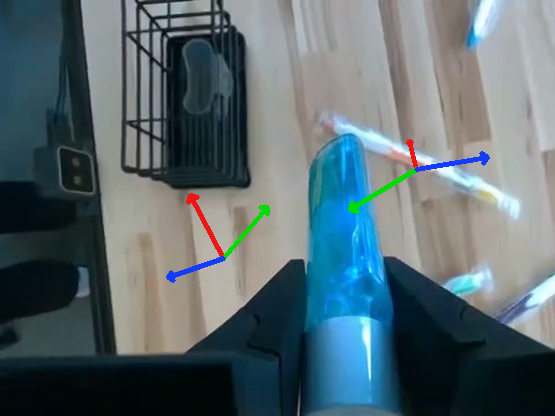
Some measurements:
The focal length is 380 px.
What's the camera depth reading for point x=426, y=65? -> The depth is 36.3 cm.
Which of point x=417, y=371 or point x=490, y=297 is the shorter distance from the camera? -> Going with point x=417, y=371.
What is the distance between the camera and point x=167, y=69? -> I'd say 39.7 cm.
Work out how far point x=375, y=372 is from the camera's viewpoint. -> Its depth is about 7.1 cm.
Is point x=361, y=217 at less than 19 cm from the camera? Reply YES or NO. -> YES
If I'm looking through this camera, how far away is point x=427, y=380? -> Point x=427, y=380 sits about 6.8 cm away.
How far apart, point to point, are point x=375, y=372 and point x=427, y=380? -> They're about 1.0 cm apart.
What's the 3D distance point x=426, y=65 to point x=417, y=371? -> roughly 36.1 cm
